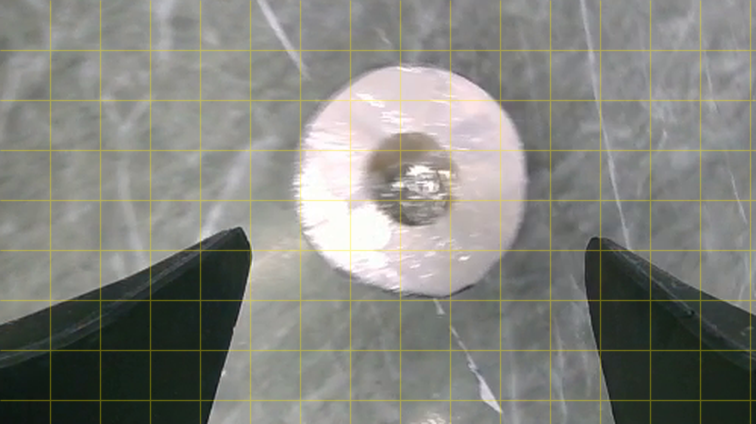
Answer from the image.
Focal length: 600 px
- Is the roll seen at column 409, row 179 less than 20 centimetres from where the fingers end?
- yes
